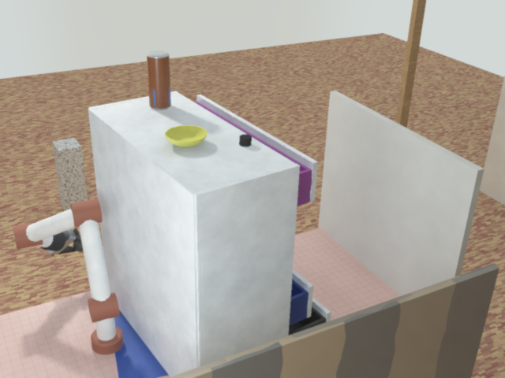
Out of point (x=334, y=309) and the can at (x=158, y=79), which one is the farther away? point (x=334, y=309)
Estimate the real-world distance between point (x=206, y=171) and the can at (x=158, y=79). 0.36 meters
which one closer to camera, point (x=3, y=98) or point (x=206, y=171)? point (x=206, y=171)
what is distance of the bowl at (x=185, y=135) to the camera 1.36 meters
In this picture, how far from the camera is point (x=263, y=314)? 1.38 meters
